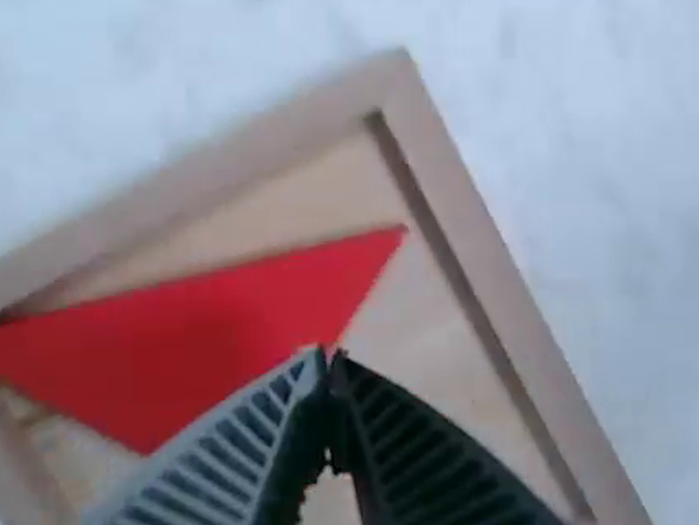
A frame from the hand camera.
Query: Is the surface at <683, 82> at less than 300 mm from the camera?
Result: yes
Query: Estimate how far from the lens the surface at <616, 238> is. I need it in millimeters. Just the number.
Result: 154
Query: What's the range from the camera to the surface at <358, 348> (millimeters)? Just the number.
Result: 159
Query: Along the viewing direction, how far away is the surface at <155, 365> (millimeters)? Just the number.
Result: 160
Query: camera to the surface at <412, 320> distance pls
I need it in millimeters. Just the number.
Result: 158
Query: What's the z-distance of the surface at <278, 61> from the camera (millimeters)? Just the number.
Result: 150
Query: From where this photo was taken, how far away is the surface at <529, 4> (millimeters)? Just the number.
Result: 147
